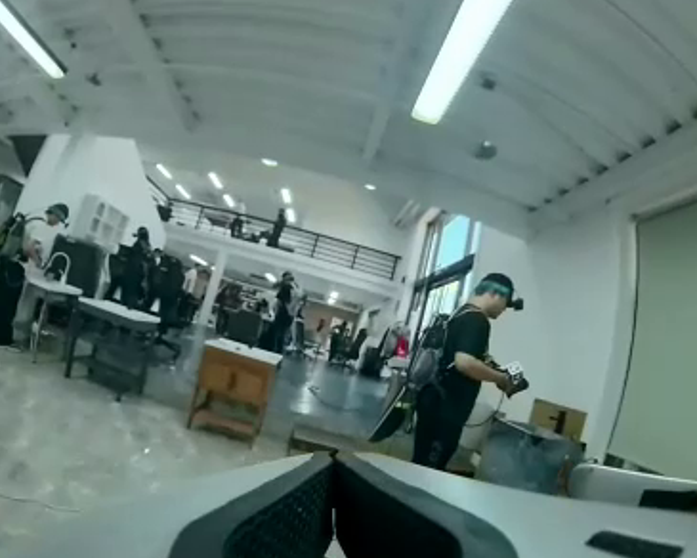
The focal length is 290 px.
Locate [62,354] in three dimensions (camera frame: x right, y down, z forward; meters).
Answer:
(-2.917, 0.707, 2.087)

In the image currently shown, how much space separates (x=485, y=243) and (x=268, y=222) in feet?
10.860

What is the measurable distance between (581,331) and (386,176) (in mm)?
2105

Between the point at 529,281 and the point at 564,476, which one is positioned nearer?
the point at 564,476

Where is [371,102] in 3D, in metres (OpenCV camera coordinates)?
(0.187, -1.338, 2.042)

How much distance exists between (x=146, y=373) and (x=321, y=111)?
2.796m

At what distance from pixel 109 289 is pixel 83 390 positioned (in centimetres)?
143.1

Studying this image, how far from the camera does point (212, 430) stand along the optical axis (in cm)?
203.1

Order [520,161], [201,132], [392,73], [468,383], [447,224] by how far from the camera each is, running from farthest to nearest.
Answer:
[447,224], [201,132], [520,161], [392,73], [468,383]

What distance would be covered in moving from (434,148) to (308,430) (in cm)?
265.1

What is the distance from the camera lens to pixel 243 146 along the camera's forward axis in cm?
259.3

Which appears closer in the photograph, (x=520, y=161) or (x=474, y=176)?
(x=520, y=161)

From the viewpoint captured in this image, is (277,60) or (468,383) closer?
(468,383)

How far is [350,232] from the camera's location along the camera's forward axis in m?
5.012

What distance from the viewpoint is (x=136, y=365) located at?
223.7 cm

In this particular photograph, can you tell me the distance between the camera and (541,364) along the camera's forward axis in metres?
2.230

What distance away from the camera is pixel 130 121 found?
2.481 metres

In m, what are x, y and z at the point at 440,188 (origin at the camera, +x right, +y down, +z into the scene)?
(0.869, -0.865, 2.675)

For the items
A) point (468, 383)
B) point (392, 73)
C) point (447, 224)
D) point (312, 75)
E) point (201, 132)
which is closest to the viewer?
point (468, 383)

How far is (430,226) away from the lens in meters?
5.188

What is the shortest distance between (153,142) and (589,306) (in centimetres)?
426.4

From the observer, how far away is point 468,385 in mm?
1390

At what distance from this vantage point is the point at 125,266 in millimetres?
2786
